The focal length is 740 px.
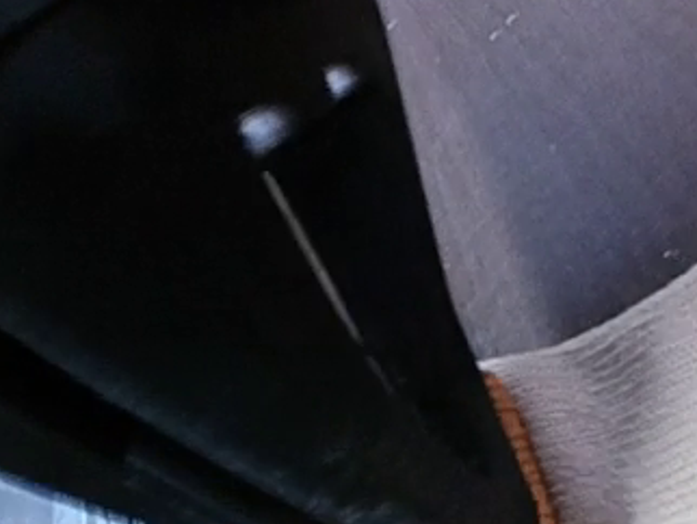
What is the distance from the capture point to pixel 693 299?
91mm

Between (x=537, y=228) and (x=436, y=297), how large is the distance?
4.2 cm

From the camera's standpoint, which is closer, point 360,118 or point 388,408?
point 388,408

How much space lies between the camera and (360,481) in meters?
0.066

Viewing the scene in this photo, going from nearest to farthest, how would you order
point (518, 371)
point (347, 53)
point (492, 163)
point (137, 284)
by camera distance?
point (137, 284) < point (347, 53) < point (518, 371) < point (492, 163)

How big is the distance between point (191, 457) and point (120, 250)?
28 mm

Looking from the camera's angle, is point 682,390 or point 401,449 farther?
point 682,390

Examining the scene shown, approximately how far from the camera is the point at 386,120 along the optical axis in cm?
8.8

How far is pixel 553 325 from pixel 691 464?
0.035m

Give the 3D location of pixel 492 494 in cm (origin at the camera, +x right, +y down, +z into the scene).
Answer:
(1.6, 2.7, 8.0)

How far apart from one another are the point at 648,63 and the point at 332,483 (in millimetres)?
88

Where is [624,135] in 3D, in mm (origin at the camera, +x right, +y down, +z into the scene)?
(44, -21, 112)

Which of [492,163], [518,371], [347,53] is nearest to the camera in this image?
[347,53]

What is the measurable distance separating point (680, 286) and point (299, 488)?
60 mm

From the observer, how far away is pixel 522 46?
14.3 centimetres

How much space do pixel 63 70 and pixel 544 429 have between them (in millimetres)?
85

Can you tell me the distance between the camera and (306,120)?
88 mm

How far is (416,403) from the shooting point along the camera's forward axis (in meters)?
0.089

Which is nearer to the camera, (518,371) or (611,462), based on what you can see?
(611,462)

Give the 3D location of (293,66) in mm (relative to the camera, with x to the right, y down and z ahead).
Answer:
(-6, -19, 70)

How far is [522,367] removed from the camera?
11.3 cm

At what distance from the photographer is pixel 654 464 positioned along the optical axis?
87 mm

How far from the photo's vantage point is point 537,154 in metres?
0.128
